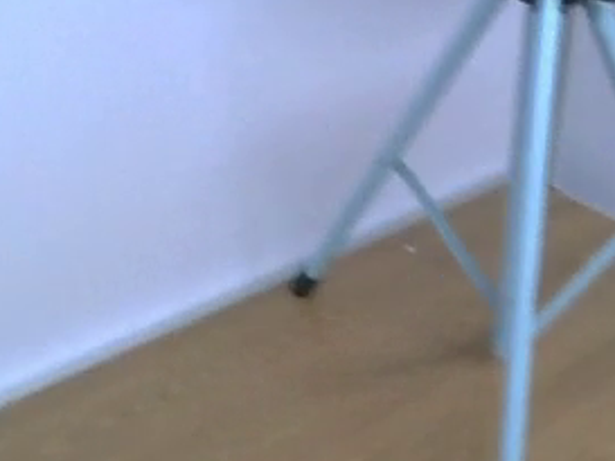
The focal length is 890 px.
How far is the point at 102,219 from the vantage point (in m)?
0.640

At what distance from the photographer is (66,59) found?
0.582 meters

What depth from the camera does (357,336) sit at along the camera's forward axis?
25.87 inches

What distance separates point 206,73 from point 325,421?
0.844ft

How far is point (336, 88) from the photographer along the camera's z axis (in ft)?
2.387

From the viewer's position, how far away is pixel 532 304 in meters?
0.452

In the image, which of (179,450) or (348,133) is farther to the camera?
(348,133)

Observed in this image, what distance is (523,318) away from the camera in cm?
45.1

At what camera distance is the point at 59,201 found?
2.016 feet

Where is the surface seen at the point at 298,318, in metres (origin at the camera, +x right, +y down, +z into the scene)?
(-0.006, 0.068, 0.680)

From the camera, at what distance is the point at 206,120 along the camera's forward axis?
2.170ft

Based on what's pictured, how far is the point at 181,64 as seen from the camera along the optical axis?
633 millimetres

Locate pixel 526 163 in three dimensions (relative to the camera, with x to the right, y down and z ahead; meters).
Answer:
(0.113, -0.034, 0.454)

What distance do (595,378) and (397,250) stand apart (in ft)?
0.716

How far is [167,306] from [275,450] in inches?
7.34

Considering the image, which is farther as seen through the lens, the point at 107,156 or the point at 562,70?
the point at 562,70

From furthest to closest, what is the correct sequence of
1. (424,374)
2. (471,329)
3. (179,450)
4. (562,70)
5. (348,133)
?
1. (562,70)
2. (348,133)
3. (471,329)
4. (424,374)
5. (179,450)

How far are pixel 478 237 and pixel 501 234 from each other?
0.069 ft

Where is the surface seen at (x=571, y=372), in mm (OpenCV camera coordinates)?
(188, 101, 610)

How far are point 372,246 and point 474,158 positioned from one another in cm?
17.1

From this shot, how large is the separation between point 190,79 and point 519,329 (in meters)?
0.309

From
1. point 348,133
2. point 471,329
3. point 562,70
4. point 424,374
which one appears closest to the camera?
point 424,374

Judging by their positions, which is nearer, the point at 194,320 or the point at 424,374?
the point at 424,374
